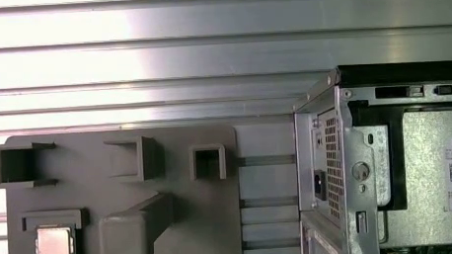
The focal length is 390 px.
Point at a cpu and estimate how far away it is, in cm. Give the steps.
Location: (54, 244)
Opposite edges: (36, 246), (73, 246)
Apparent span = 73 − 36 = 37 px
Real span ≈ 3.4 cm
Depth = focal length × real span ÷ apparent span = 390 × 3.4 ÷ 37 = 35.8 cm
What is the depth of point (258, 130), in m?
0.38
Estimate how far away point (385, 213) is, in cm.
21.9
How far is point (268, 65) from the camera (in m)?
0.38
